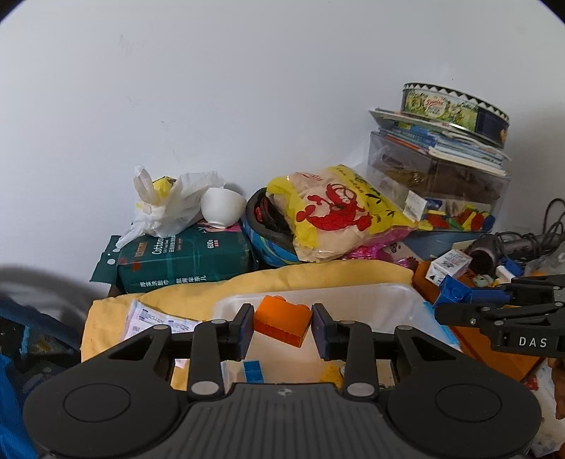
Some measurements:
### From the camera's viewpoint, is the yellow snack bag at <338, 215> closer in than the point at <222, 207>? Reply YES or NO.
YES

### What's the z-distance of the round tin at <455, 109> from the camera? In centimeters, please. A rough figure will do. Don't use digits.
thirty-five centimetres

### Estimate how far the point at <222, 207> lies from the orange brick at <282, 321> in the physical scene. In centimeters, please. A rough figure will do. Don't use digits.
forty-two centimetres

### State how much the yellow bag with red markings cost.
The photo doesn't show what the bag cost, so I can't tell.

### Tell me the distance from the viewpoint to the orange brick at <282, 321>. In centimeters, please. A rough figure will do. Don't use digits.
thirteen centimetres

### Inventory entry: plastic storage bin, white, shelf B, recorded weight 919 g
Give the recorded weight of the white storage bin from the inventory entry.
919 g

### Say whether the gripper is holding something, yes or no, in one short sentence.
Yes, the gripper is holding something.

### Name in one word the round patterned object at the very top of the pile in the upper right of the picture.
Tin

